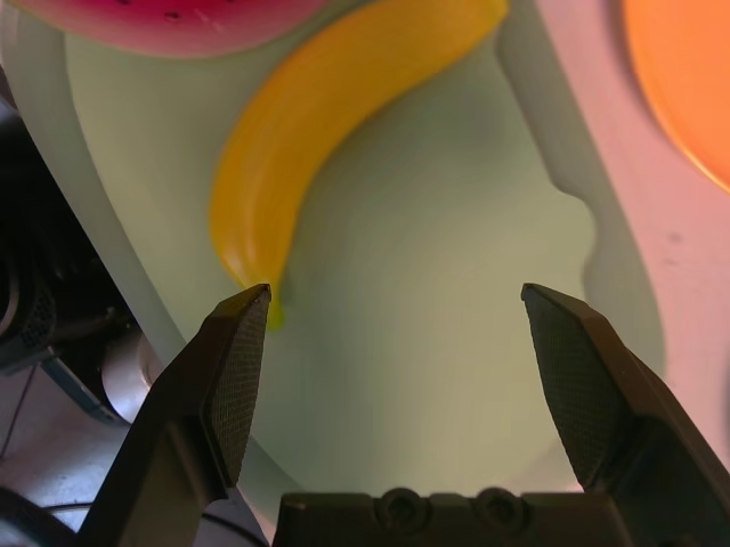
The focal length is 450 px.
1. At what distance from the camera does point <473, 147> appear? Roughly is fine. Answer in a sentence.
The camera sees point <473, 147> at a depth of 19 centimetres.
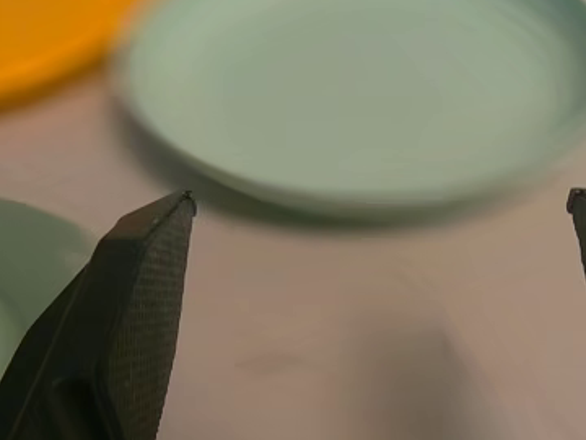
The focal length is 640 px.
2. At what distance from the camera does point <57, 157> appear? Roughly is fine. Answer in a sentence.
The camera sees point <57, 157> at a depth of 24 centimetres.
